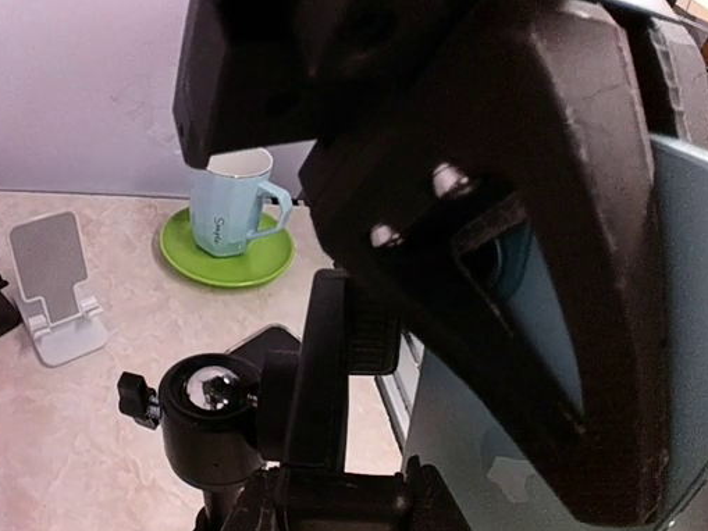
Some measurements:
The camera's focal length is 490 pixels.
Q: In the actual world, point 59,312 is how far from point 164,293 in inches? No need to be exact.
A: 5 inches
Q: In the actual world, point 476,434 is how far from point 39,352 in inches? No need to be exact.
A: 16 inches
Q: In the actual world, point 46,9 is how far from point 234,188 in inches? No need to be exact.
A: 14 inches
